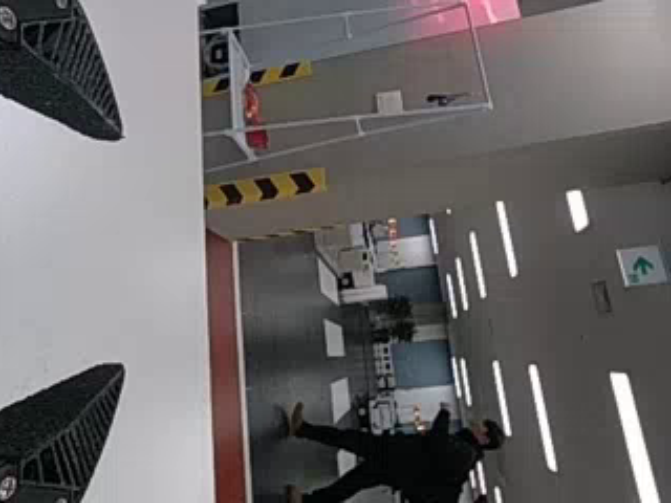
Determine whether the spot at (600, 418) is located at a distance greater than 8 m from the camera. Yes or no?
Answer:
No
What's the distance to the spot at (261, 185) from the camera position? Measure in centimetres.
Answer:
The spot at (261, 185) sits about 232.2 cm away.
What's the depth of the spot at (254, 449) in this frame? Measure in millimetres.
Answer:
Roughly 3139 mm.
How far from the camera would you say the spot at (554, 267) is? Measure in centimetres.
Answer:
About 486.6 cm.
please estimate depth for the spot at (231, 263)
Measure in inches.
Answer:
Around 125.7 in.
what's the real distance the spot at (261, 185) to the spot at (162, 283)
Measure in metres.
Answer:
1.869 m
